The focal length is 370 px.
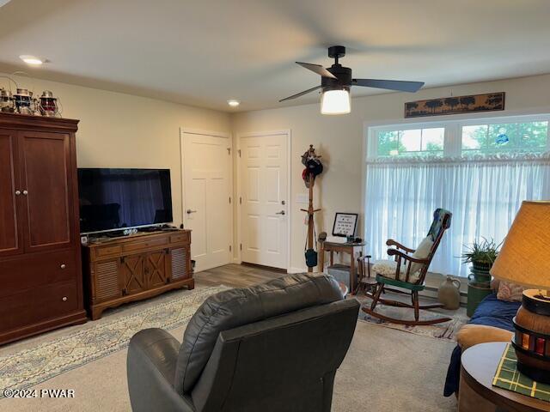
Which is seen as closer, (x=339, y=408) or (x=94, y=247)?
(x=339, y=408)

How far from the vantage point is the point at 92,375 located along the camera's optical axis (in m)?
2.67

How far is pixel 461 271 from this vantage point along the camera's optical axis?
163 inches

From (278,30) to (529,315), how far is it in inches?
83.9

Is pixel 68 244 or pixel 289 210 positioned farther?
pixel 289 210

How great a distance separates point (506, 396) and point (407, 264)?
2467 millimetres

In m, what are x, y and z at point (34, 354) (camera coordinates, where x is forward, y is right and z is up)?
(2.96, -1.93, -1.19)

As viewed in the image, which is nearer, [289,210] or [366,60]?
[366,60]

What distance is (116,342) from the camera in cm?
320

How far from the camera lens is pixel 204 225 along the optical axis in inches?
217

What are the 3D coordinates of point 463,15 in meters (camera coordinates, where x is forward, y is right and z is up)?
(2.23, 1.14, 1.16)

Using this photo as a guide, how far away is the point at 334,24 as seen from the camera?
7.76ft

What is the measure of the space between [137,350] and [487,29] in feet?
9.48

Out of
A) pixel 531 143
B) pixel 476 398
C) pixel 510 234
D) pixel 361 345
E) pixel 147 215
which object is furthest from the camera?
pixel 147 215

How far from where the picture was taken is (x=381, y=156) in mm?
4637

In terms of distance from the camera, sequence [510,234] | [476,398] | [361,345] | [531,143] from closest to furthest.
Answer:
1. [510,234]
2. [476,398]
3. [361,345]
4. [531,143]

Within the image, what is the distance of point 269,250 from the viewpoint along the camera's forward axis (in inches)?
226

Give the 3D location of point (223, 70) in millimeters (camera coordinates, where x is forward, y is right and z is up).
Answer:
(3443, -478, 1266)

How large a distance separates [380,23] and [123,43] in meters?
1.81

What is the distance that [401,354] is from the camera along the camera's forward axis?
2975mm

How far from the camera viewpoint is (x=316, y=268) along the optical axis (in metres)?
5.16

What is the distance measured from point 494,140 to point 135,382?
4035 millimetres

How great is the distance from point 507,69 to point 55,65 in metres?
4.09
